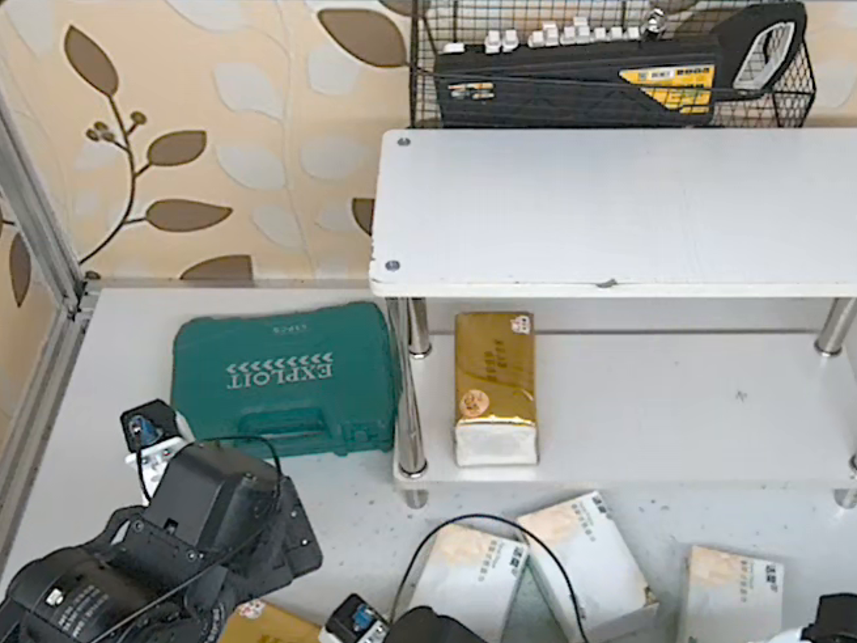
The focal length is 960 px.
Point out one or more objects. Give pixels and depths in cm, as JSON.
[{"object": "white two-tier shelf", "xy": [704, 309], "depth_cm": 123.3}]
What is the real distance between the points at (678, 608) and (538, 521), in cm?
15.8
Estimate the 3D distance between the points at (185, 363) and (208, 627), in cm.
59.9
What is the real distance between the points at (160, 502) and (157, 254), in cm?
78.2
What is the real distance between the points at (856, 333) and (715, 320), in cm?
19.4
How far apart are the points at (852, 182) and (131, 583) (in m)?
0.66
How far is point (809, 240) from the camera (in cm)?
78.0
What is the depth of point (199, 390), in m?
1.06
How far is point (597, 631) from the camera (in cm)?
90.3
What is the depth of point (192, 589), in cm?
51.6
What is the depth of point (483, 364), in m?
0.97
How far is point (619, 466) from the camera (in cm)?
97.9
